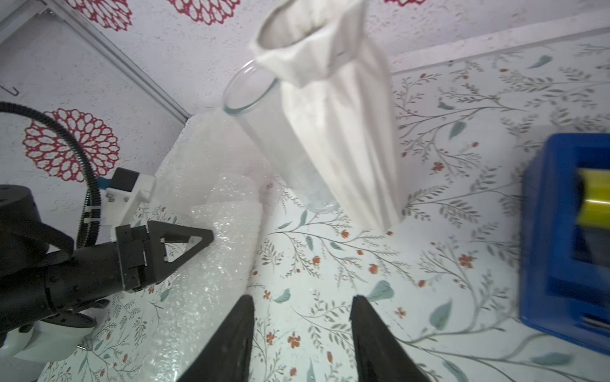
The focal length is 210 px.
How far is the fingertip position from the white ribbed vase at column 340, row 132 in inches? No need to be exact. Answer in JSON.
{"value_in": 4}
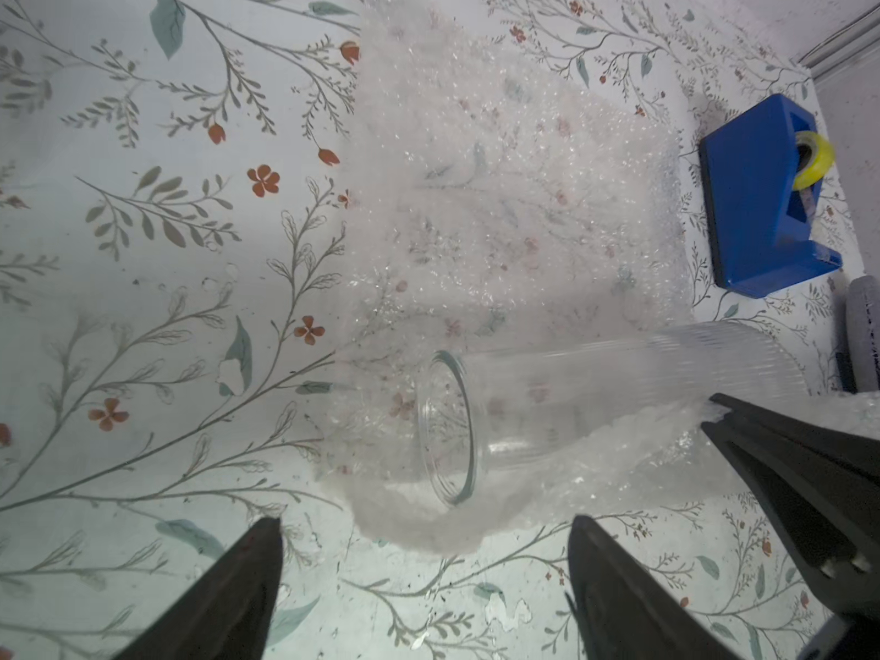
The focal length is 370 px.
How far is the fingertip position from the bubble wrap at column 503, row 170 in inches? No need to be exact. Answer in JSON.
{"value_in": 9}
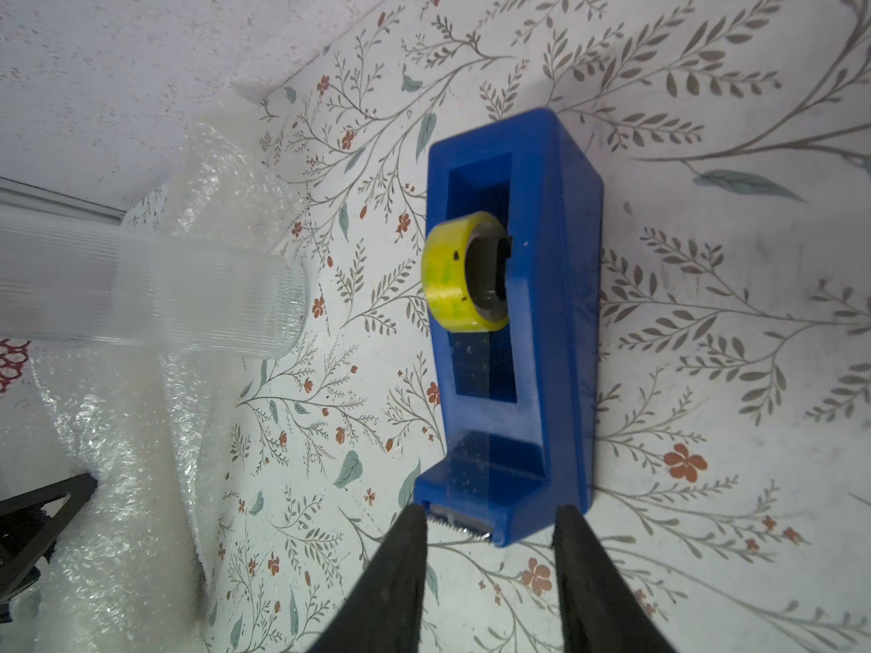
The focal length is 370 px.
How far is the fingertip position from the blue tape dispenser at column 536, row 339 in inches? No need to be exact. Answer in JSON.
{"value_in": 2}
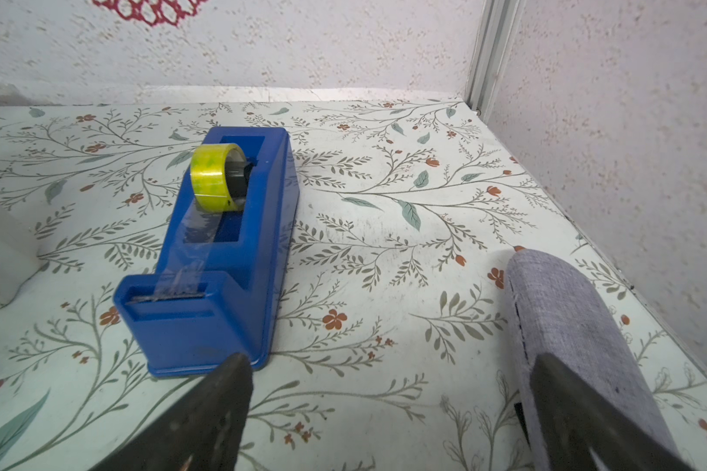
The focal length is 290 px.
How far is the fingertip position from the yellow tape roll in inches? No need to be exact. Answer in JSON.
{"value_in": 6}
